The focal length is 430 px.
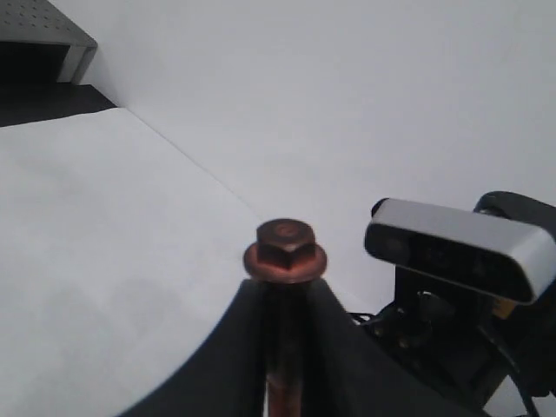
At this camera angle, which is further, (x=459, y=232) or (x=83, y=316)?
(x=83, y=316)

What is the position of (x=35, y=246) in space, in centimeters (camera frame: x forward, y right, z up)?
(41.9, -23.6, -5.4)

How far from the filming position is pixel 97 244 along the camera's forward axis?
0.468m

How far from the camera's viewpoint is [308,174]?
646mm

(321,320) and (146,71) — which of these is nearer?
(321,320)

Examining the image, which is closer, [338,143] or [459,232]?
[459,232]

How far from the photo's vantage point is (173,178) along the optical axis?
25.92 inches

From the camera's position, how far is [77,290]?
1.345 feet

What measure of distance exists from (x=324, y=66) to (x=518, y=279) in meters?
0.463

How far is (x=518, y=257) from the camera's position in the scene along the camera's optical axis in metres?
0.182

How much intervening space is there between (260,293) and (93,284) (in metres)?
0.374

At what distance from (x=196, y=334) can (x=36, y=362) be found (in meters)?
0.157

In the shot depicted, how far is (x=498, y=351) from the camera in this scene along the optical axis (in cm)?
21.8

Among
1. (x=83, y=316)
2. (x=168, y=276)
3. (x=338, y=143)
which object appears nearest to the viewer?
(x=83, y=316)

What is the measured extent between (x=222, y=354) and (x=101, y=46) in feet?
2.432

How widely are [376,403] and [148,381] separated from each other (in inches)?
14.65

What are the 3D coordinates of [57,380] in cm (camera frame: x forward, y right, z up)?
(33.8, -17.2, -14.8)

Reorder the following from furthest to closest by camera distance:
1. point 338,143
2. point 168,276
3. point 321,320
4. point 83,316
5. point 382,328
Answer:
point 338,143 > point 168,276 > point 83,316 > point 382,328 > point 321,320

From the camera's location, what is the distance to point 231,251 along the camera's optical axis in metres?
0.606

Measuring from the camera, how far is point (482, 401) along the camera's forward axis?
0.188 metres

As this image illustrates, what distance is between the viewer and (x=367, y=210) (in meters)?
0.630

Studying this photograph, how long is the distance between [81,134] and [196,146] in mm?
172

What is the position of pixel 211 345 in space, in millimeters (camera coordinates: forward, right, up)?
(82, -13, -30)
